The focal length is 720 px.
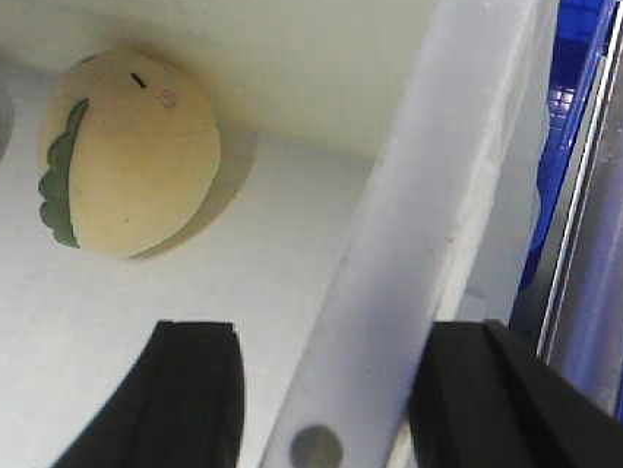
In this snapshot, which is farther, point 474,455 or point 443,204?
point 443,204

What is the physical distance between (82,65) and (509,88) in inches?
9.81

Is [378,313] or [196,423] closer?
[196,423]

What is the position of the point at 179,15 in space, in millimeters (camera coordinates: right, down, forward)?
(-53, -88, 286)

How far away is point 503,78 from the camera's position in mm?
116

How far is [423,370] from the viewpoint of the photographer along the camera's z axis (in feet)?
0.341

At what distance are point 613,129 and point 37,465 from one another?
1.072 ft

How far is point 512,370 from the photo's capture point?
9.6 cm

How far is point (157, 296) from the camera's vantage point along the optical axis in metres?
0.344

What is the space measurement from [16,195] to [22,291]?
2.20 inches

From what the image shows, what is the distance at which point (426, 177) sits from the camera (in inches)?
4.52

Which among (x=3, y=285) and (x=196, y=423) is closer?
(x=196, y=423)

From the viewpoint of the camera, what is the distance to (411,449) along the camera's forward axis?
0.353 ft

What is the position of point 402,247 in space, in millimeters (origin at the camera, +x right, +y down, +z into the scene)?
(14, 2, 111)

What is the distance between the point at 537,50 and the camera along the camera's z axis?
0.141 m

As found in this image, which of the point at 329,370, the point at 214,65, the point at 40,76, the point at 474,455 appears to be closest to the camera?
the point at 474,455

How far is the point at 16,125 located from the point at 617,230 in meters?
0.324

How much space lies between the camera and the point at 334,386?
0.103m

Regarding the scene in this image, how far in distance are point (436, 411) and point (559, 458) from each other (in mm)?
20

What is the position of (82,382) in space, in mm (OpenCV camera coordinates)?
(-105, 68, 340)

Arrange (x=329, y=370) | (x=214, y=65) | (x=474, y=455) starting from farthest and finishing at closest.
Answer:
(x=214, y=65) > (x=329, y=370) > (x=474, y=455)

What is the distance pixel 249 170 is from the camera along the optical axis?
359 mm

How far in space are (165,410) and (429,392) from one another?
0.116ft
